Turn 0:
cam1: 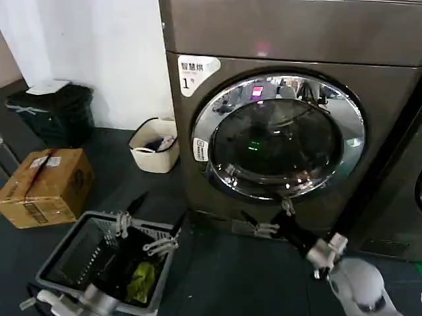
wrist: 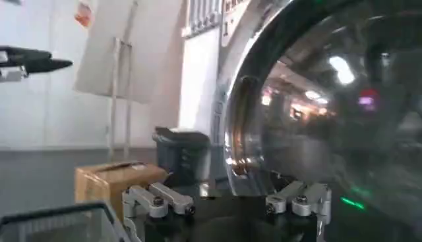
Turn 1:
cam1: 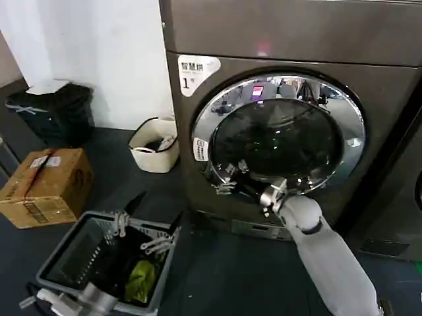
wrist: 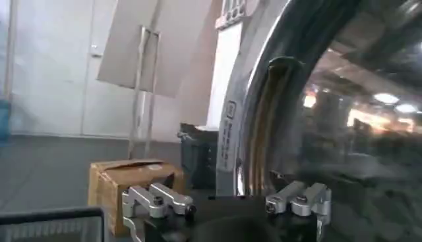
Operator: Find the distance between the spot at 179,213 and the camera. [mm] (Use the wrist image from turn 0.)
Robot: About 133 mm
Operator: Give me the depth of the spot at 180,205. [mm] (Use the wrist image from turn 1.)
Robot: About 129 mm
